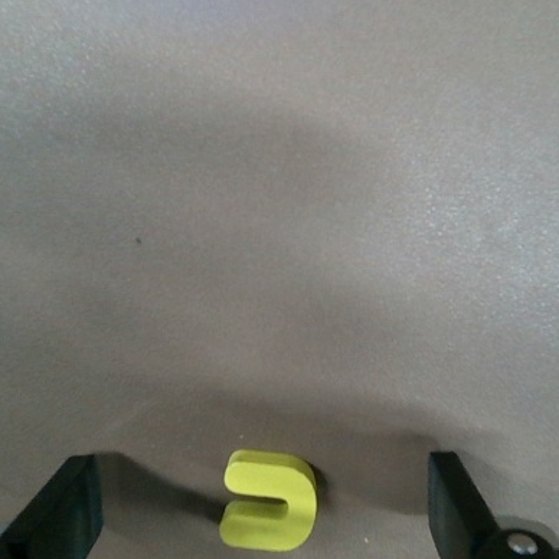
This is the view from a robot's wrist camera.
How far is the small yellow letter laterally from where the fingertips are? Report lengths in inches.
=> right by 0.2 inches
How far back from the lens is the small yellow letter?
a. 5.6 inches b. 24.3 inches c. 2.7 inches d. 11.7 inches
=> a. 5.6 inches
